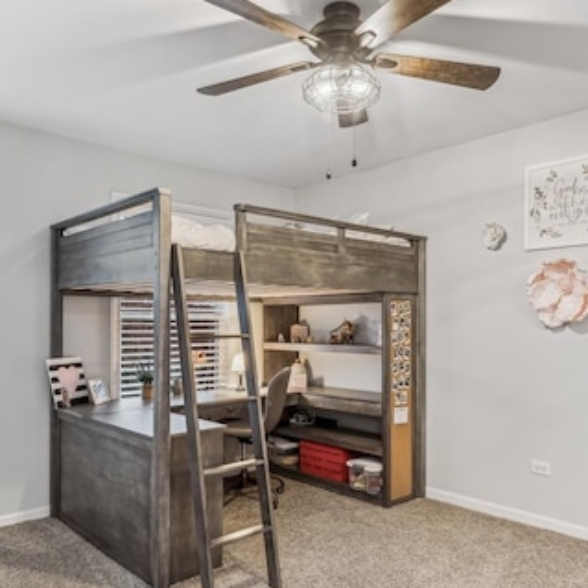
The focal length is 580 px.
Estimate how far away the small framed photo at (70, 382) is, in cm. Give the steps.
Edges: (61, 357), (71, 407)
Physical span ≈ 33.9 cm
Span in the image = √((71 − 61)² + (407 − 357)²) = 51 px
Depth = focal length × physical span ÷ span in the image = 580 × 33.9 ÷ 51 = 385.5 cm
